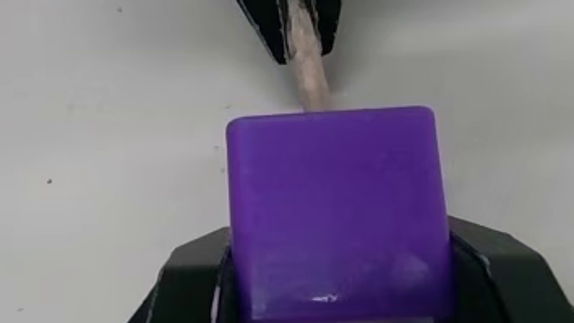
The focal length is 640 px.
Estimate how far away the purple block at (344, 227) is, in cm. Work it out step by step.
Physical size ~ 2.8 cm
Opposite edges: (232, 234), (446, 221)
Size in the image = sqrt((446 - 232)**2 + (234 - 221)**2) = 214 px
Depth = focal length * physical size / size in the image = 640 * 2.8 / 214 = 8.4 cm
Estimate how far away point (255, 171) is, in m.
0.084
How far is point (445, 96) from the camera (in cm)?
11.7
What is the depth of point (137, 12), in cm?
13.0
